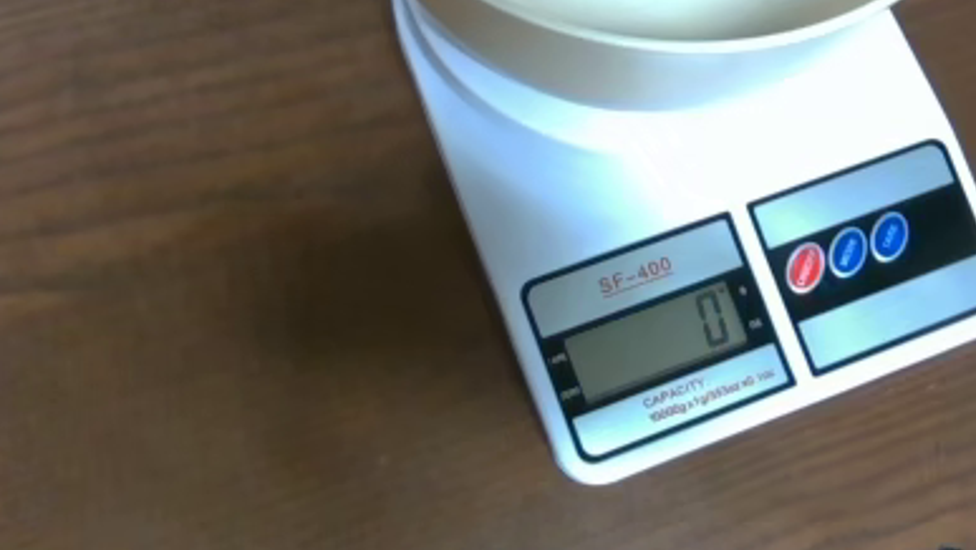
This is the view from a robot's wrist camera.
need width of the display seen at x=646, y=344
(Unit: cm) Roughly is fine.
2
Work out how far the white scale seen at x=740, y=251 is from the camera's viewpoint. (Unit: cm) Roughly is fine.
24
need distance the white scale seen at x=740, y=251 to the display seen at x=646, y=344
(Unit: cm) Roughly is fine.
4
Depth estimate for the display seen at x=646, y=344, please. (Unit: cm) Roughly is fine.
24
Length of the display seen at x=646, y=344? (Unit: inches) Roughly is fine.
2
